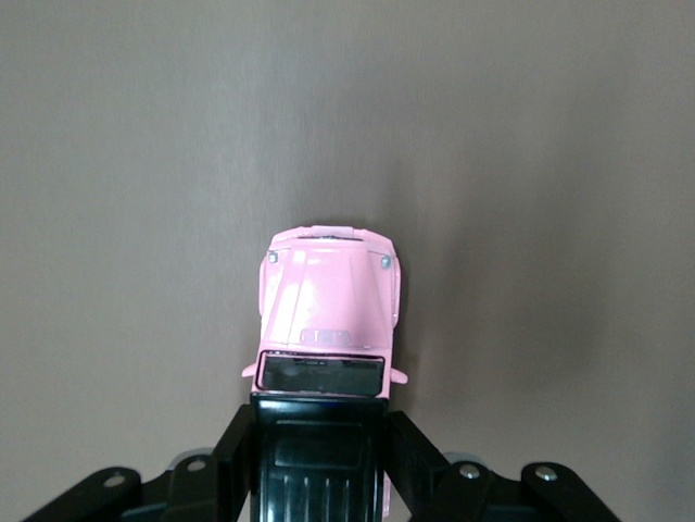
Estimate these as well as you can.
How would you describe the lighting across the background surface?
It is dim and uneven, with darker shadowy patches toward the right.

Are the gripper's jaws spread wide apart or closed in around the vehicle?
They are closed in around the vehicle, one on each side.

Which of these two is further from the camera: the surface at 35,474, the pink jeep toy at 329,317?
The surface at 35,474 is further away.

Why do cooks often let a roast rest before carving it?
Resting helps the meat hold on to its juices when it is cut.

Please give distance of the surface at 465,160 from the pink jeep toy at 329,317.
I'd say 8.4 centimetres.

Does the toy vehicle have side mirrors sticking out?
Yes, one on each side.

